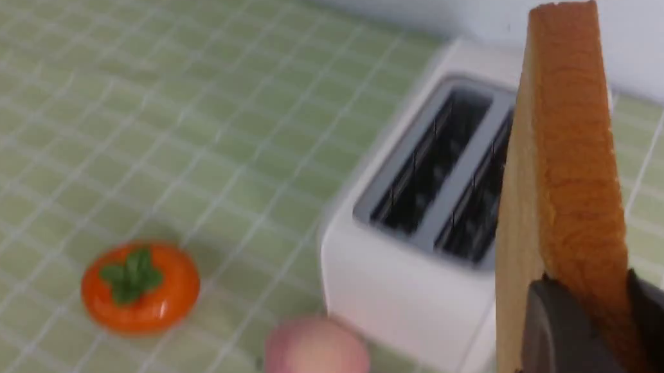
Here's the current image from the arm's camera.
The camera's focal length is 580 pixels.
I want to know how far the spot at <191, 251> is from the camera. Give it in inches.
Roughly 21.3 in.

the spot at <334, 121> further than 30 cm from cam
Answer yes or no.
Yes.

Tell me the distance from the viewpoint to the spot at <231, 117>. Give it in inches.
I'd say 24.7 in.

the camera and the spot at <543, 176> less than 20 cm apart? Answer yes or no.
Yes.

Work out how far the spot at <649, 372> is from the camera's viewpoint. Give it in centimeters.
Close to 8.8 cm.

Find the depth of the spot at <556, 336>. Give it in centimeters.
Close to 9.0 cm.

